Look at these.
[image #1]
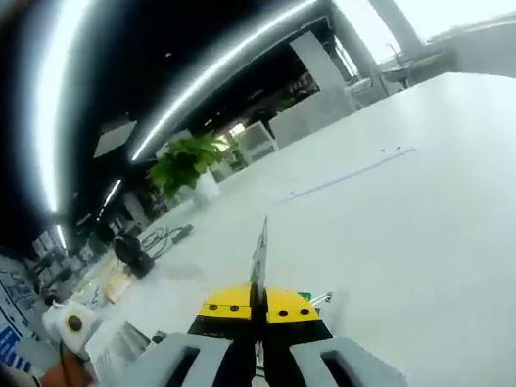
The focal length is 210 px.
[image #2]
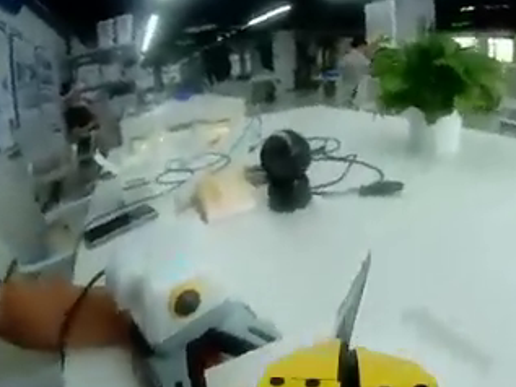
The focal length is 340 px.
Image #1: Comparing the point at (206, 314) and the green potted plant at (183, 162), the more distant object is the green potted plant at (183, 162).
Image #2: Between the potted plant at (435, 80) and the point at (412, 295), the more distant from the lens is the potted plant at (435, 80).
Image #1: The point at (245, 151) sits 2.83 m from the camera.
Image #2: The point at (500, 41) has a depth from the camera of 3.49 m.
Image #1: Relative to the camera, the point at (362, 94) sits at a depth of 2.21 m.
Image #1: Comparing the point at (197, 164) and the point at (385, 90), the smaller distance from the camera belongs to the point at (197, 164).
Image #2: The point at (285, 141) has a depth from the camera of 0.60 m.
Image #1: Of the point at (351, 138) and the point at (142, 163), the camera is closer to the point at (351, 138).
